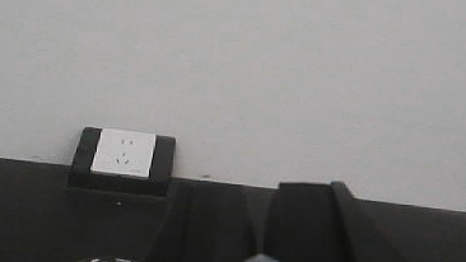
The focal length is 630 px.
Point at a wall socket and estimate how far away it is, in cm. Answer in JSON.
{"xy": [125, 151], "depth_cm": 98.3}
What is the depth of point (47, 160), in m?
1.02
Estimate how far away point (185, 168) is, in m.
1.05
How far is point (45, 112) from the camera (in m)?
1.01
